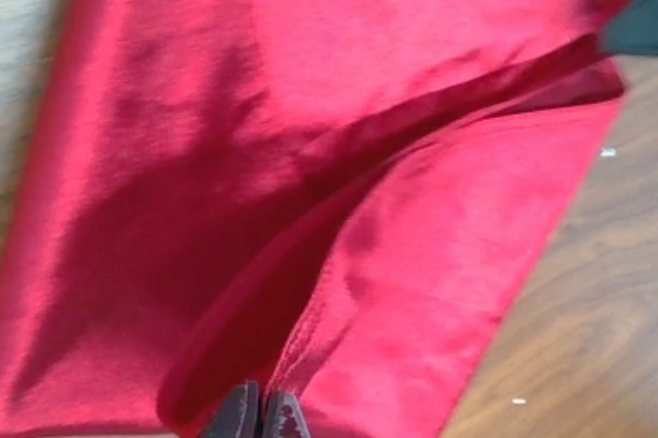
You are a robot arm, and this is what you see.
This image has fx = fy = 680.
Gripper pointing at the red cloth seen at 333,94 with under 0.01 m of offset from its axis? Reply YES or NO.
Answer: NO.
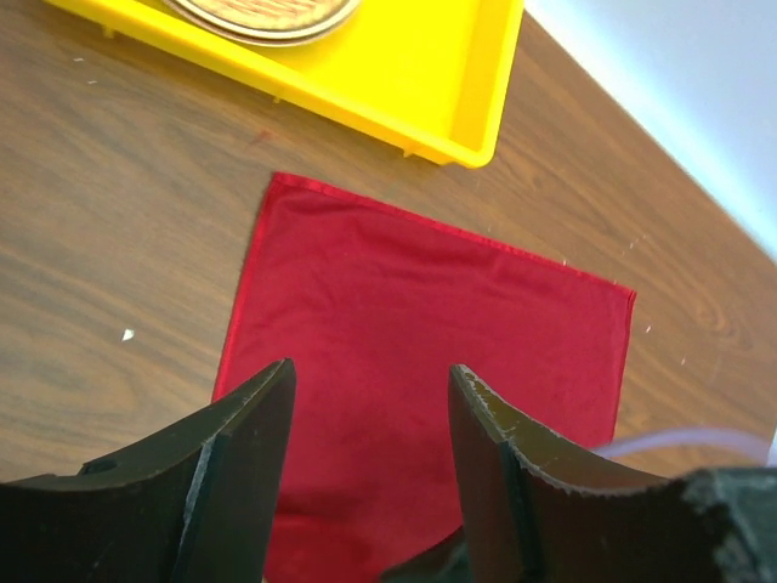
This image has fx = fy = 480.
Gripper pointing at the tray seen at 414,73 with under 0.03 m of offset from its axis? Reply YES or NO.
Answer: NO.
